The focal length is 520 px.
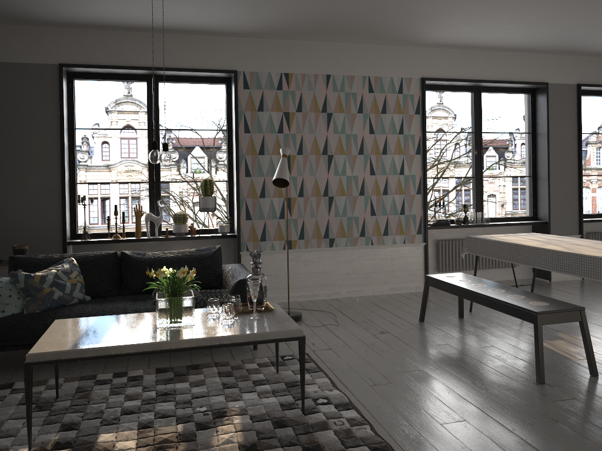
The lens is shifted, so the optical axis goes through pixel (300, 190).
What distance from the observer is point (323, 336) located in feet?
15.0

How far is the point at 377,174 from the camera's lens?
6.25 metres

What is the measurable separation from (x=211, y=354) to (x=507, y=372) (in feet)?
7.22

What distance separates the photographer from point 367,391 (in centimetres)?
331

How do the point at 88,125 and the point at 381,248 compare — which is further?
the point at 88,125

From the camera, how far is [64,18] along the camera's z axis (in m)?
5.06

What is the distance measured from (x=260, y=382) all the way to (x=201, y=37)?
12.5 ft

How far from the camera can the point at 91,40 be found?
5.43 meters

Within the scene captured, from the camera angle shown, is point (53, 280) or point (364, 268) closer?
point (53, 280)

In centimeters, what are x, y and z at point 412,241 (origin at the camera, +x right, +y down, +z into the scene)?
(137, 63, 637)

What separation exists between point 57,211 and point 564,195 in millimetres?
6230

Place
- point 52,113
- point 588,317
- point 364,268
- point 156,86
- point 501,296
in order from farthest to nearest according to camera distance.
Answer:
point 364,268
point 156,86
point 52,113
point 588,317
point 501,296

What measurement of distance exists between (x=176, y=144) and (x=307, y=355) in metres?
33.2

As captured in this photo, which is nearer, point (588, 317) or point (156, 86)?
point (588, 317)

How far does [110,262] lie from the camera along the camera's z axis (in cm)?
445

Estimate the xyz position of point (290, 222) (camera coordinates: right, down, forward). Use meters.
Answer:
(-0.12, 0.37, 5.98)

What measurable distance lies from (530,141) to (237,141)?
4.02m

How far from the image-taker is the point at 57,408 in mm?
3112

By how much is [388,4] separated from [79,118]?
33.2m

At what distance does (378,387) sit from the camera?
133 inches

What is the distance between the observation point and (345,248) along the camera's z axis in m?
6.13

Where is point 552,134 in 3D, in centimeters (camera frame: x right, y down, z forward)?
(333, -73, 688)

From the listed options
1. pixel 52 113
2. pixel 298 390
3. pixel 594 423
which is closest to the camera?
pixel 594 423
